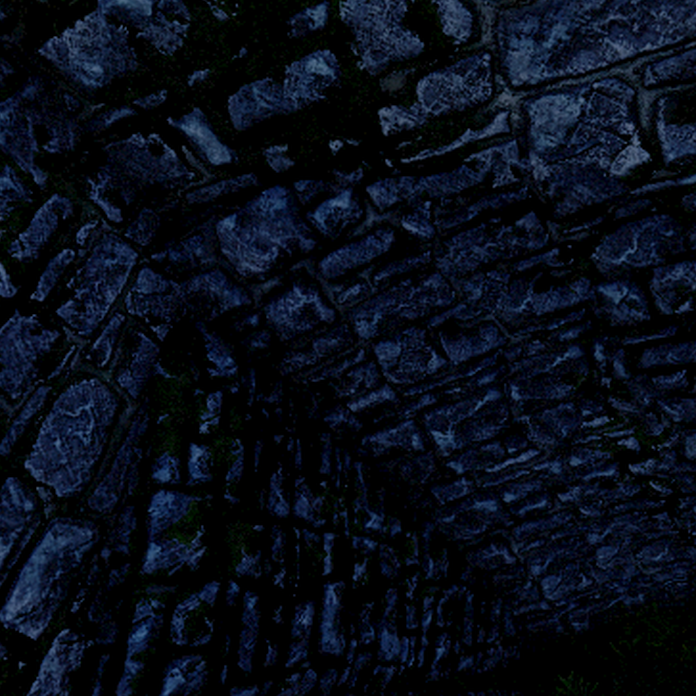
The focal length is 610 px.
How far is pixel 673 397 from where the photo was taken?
516 centimetres

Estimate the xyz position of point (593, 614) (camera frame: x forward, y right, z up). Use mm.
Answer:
(7569, 3269, -3544)

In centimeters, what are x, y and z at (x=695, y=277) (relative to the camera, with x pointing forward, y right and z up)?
(436, 266, 54)

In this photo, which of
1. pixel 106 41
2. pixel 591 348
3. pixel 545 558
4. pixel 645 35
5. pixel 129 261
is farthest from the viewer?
pixel 545 558

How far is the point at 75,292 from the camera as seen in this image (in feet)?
16.8

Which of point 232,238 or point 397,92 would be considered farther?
point 232,238

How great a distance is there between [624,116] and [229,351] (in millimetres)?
3759

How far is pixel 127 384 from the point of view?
5.33m

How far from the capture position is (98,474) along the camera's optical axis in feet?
16.4

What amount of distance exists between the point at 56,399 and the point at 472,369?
338 cm

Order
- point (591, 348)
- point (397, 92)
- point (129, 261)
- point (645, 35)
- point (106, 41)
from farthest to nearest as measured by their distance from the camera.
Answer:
point (129, 261) > point (591, 348) > point (106, 41) > point (397, 92) > point (645, 35)

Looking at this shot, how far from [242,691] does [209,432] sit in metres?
2.11

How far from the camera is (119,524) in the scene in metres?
5.07

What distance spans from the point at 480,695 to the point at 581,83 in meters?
6.83

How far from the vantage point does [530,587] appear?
7.26 meters

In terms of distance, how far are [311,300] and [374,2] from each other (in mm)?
2407

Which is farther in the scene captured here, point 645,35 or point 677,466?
point 677,466

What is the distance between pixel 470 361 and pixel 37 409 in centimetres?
346

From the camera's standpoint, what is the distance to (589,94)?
3829 mm

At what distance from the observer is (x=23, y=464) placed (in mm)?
4590

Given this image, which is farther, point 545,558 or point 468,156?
point 545,558

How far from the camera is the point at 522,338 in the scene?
539 centimetres

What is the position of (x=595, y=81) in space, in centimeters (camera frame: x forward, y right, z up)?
(376, 158, 168)
